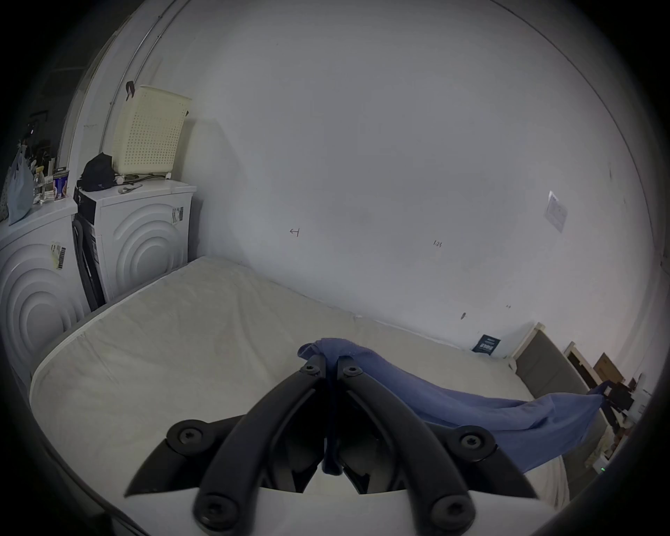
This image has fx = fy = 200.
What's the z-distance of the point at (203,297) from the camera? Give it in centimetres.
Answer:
64.0 centimetres.
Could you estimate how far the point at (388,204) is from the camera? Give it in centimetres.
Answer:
80.8 centimetres.
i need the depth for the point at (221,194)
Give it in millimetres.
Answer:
925 millimetres.
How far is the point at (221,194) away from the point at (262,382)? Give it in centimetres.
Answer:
95.8 centimetres.
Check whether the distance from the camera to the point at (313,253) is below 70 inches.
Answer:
Yes.
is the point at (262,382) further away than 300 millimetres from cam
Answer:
Yes.
